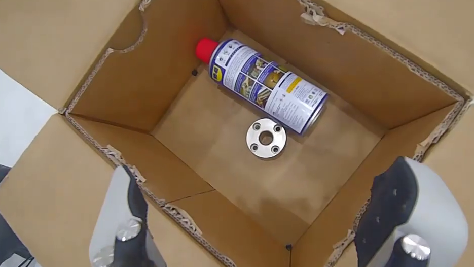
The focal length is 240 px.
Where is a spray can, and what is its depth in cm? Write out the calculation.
Pixel: (295, 103)
Opposite edges: (246, 100), (268, 62)
Size in the image = √((268 − 246)² + (100 − 62)²) = 44 px
Physical size ≈ 5.6 cm
Depth = focal length × physical size / size in the image = 240 × 5.6 / 44 = 30.5 cm
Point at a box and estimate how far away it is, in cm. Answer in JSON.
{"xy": [401, 4], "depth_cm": 19.1}
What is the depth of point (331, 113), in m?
0.353
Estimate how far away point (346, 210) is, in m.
0.257
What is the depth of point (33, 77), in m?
0.237
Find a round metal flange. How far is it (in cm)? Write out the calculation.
Pixel: (265, 136)
Opposite edges: (248, 130), (283, 147)
Size in the image = √((283 − 248)² + (147 − 130)²) = 39 px
Physical size ≈ 5.6 cm
Depth = focal length × physical size / size in the image = 240 × 5.6 / 39 = 34.5 cm
